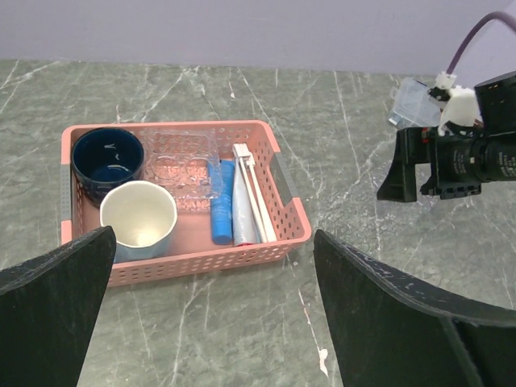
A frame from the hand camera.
Question: Distance, please: fingertips to the dark blue mug.
(a) 85.5 centimetres
(b) 56.7 centimetres
(c) 37.6 centimetres
Answer: (c) 37.6 centimetres

Question: How far should you strafe to line up with the pink basket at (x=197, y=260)?
(a) 3.0 centimetres to the left
(b) 3.0 centimetres to the right
Answer: (a) 3.0 centimetres to the left

Question: Is the target, the white cup, left or right of where the fingers are?
(a) left
(b) right
Answer: (a) left

Question: The pink basket — how far ahead of the fingertips along the approach axis?
(a) 2.1 centimetres
(b) 6.7 centimetres
(c) 3.8 centimetres
(d) 12.0 centimetres
Answer: (d) 12.0 centimetres

